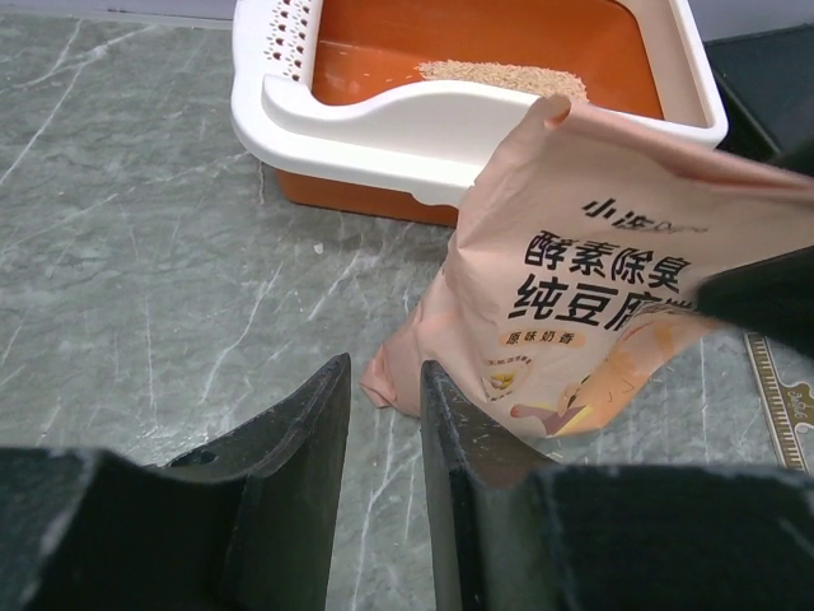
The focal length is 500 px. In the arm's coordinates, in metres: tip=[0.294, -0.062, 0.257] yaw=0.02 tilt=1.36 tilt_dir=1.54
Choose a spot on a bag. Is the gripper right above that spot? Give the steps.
Bag: pixel (594, 222)
Going straight down, the gripper lands at: (323, 480)
Gap right in the picture: about 0.088 m
Gap up in the picture: about 0.074 m
Picture right, in the arm's axes = (cos(yaw), sin(yaw)) = (cos(0.02), sin(0.02)) = (1.000, 0.020)
Picture up, in the arm's axes = (-sin(yaw), cos(yaw)) = (-0.020, 1.000)
Move = gap right * picture right + gap up * picture up = 0.088 * (1.000, 0.020) + 0.074 * (-0.020, 1.000) = (0.087, 0.076) m
New position = tip + move = (0.294, -0.062) + (0.087, 0.076) = (0.381, 0.014) m
Distance to move = sqrt(0.087^2 + 0.076^2) = 0.116 m
Lined up (within 0.02 m)? 0.116 >= 0.02, so no
